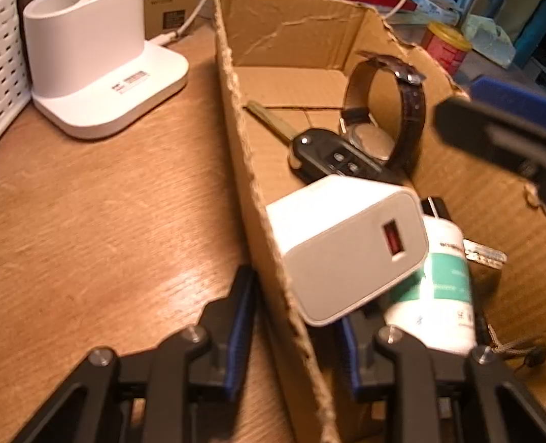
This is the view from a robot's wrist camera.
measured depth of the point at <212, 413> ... 0.103 metres
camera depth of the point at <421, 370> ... 0.063 metres
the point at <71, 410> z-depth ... 0.052 metres
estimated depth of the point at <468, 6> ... 0.439 metres
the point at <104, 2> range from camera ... 0.134 metres
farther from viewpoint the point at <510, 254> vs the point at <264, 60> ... The point at <264, 60>
